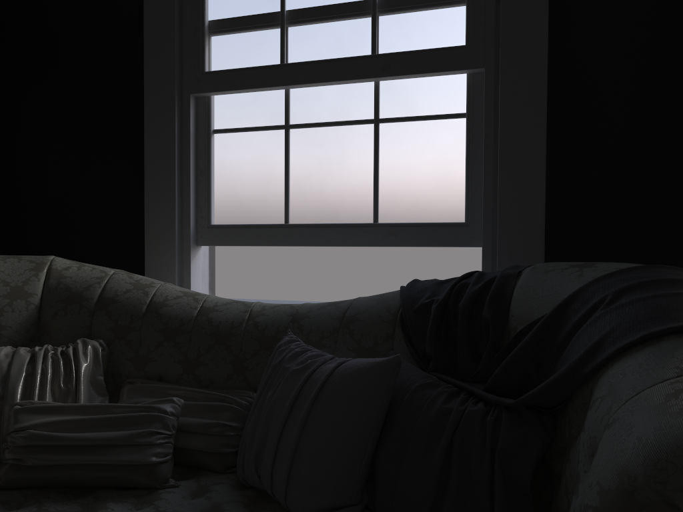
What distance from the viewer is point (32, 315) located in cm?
225

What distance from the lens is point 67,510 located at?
1.62 meters

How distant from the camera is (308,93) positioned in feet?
8.87

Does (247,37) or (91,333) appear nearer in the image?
(91,333)

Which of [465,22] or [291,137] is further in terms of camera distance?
[291,137]

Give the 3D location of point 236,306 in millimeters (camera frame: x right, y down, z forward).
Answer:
(-404, 148, 2276)

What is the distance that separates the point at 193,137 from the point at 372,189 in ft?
3.01

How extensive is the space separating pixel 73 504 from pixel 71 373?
537 millimetres

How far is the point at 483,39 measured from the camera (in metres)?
2.37

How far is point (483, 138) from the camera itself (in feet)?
7.99

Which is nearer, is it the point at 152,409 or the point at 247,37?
the point at 152,409

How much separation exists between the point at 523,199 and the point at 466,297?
2.35 ft

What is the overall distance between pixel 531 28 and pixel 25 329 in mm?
2255

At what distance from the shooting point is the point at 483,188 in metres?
2.39

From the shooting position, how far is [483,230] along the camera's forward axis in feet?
7.86

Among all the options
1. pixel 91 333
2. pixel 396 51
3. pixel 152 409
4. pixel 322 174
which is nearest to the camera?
pixel 152 409

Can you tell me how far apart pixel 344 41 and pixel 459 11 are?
19.8 inches

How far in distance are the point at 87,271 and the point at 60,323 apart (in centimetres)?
24

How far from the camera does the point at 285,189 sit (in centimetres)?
274

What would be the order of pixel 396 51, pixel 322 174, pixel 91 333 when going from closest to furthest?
pixel 91 333 → pixel 396 51 → pixel 322 174

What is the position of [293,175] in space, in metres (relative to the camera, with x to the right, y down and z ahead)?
(-0.22, -0.43, 2.74)

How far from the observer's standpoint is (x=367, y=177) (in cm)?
263

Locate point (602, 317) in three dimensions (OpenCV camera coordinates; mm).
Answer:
(578, 109, 1309)
